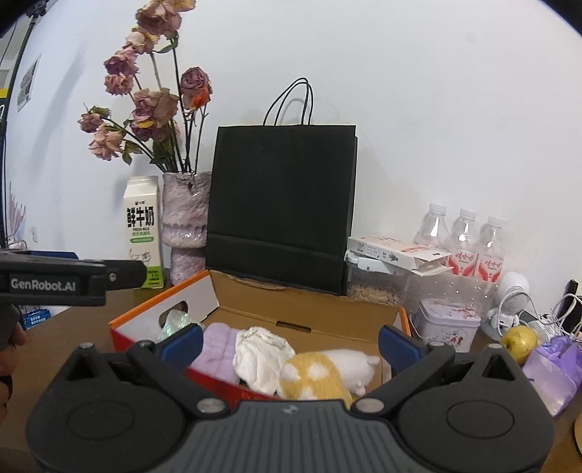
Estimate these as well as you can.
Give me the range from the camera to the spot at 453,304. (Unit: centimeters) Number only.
40.8
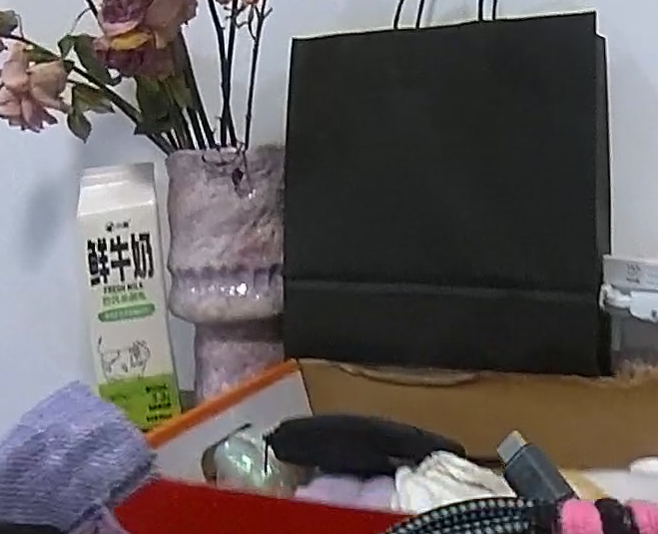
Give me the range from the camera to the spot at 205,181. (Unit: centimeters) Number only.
61.3
